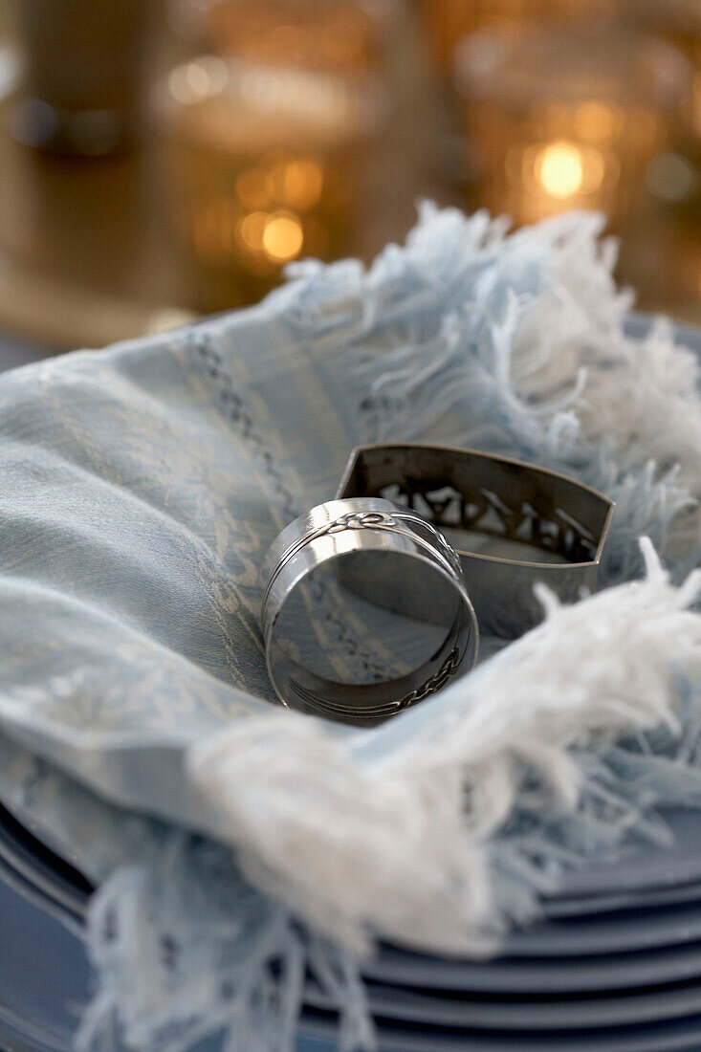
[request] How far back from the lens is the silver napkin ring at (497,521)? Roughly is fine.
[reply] Close to 0.35 m.
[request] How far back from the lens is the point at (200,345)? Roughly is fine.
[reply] Close to 0.35 m.
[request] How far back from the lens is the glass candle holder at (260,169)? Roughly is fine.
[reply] Close to 0.58 m.
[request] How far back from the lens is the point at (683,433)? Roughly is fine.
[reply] Close to 0.34 m.
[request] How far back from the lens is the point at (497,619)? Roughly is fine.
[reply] Close to 0.34 m.
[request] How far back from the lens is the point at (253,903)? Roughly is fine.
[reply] Close to 0.28 m.
